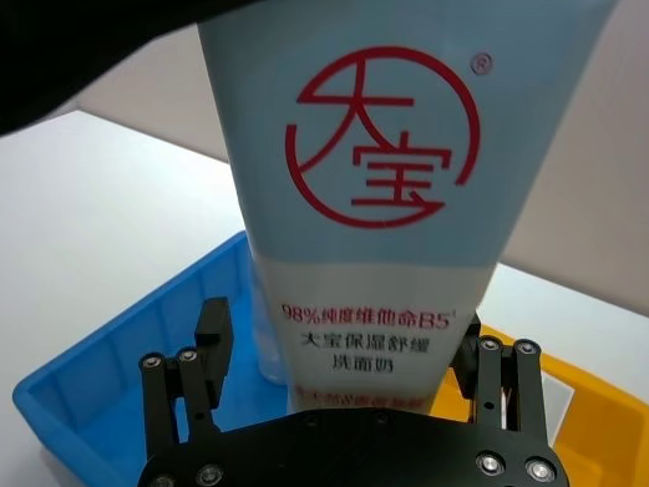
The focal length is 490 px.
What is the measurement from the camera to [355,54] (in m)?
0.078

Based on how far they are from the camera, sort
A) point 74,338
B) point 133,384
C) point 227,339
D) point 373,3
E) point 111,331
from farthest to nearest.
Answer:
point 74,338, point 133,384, point 111,331, point 227,339, point 373,3

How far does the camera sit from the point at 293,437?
0.379 feet

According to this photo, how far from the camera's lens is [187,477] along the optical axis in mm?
106

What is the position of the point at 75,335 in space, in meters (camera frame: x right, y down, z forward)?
(-0.228, 0.084, 0.441)

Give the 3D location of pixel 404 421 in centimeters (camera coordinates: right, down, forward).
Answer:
(2.0, 4.4, 12.0)

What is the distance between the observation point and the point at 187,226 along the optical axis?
23.04 inches

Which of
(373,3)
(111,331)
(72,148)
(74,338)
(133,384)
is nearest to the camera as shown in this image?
(373,3)

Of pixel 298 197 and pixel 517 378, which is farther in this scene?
pixel 517 378

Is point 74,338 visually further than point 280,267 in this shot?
Yes

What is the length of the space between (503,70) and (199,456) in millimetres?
101

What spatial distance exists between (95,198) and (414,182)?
616 mm

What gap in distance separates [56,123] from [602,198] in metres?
0.782

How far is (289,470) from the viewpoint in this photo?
0.107m

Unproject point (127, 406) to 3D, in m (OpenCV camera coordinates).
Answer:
(-0.156, 0.130, 0.382)

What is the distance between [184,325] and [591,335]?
0.381 meters

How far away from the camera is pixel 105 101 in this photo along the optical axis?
2.609 ft

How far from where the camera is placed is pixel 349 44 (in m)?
0.077

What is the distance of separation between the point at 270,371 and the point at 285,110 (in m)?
0.334

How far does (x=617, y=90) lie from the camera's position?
41.0 cm

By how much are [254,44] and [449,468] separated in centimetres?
9.5

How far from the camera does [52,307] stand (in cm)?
46.7
